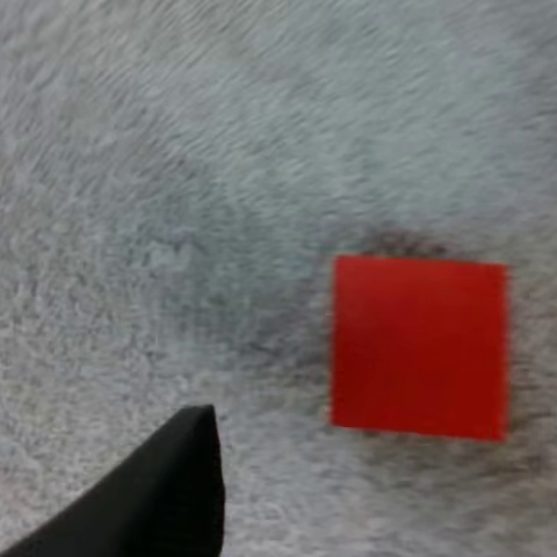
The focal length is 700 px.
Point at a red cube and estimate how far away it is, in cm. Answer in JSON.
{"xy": [419, 330], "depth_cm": 16.2}
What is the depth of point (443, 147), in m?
0.198
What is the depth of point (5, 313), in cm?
21.4
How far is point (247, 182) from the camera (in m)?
0.205
